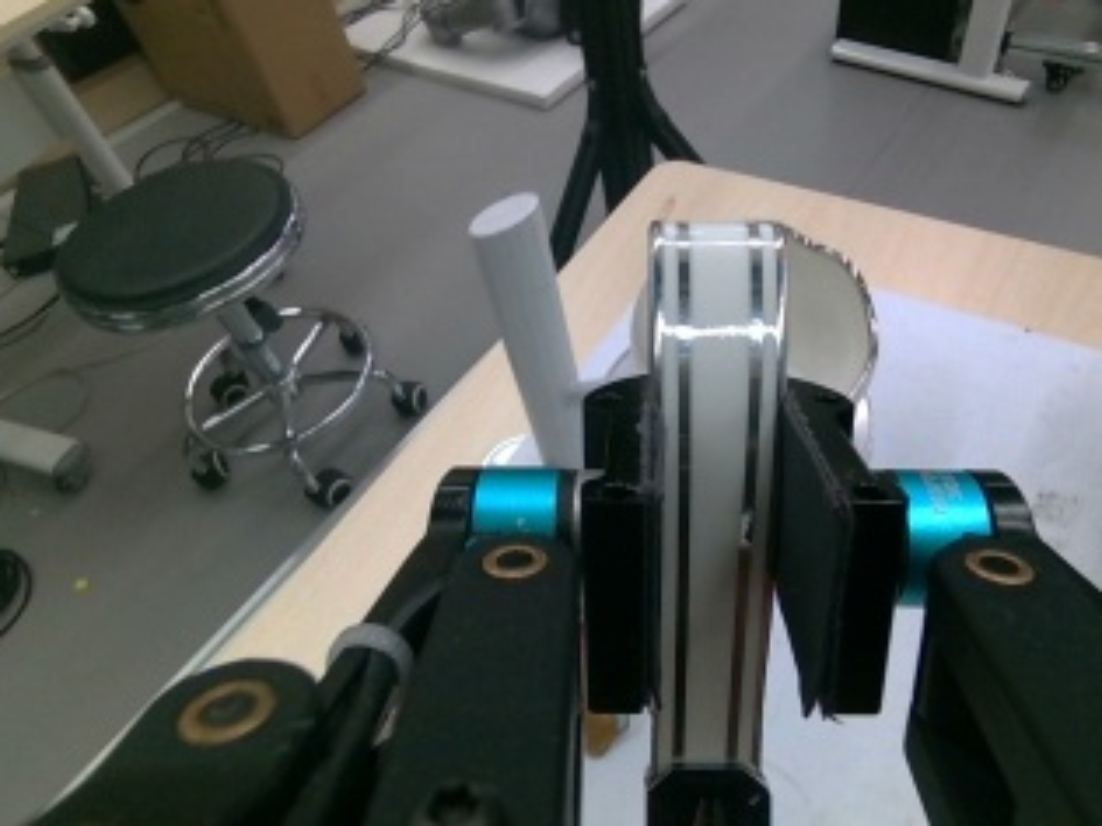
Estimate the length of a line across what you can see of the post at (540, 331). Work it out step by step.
True size: about 1.7 cm
Edges: (505, 341), (563, 326)
Size in pixels = sqrt((563 - 505)^2 + (341 - 326)^2) = 60 px
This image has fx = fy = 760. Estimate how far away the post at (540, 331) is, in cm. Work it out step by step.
Distance = focal length * true size / size in pixels = 760 * 1.7 / 60 = 21.5 cm
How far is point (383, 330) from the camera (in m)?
1.49
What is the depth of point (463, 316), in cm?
149.6
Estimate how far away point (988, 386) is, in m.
0.47
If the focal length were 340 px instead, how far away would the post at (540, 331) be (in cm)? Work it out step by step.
Distance = focal length * true size / size in pixels = 340 * 1.7 / 60 = 9.6 cm
